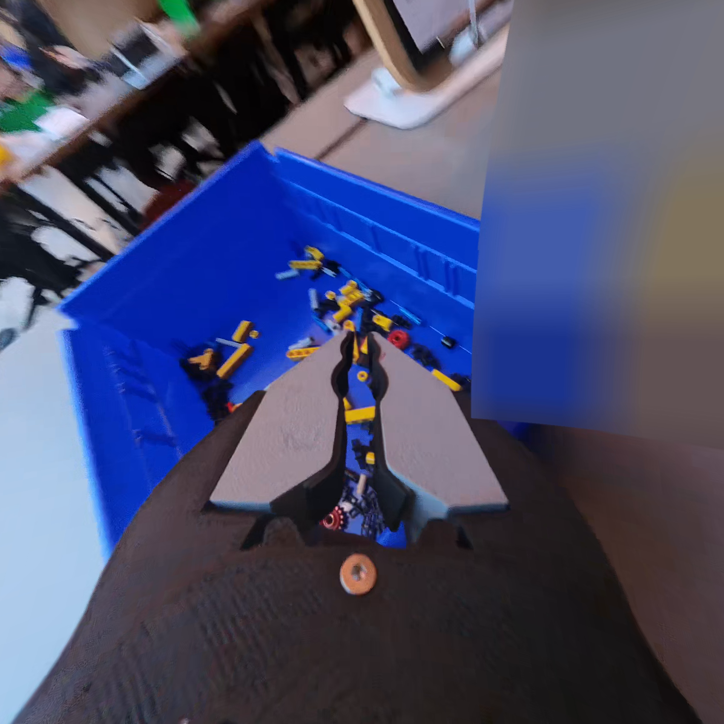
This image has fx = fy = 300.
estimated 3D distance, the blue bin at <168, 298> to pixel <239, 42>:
1.81 m
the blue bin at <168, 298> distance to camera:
0.27 m
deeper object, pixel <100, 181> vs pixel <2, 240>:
Pixel <100, 181>
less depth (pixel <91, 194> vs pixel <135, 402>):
Pixel <135, 402>
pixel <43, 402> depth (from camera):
0.37 m
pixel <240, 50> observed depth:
1.41 m
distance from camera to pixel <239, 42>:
1.37 m
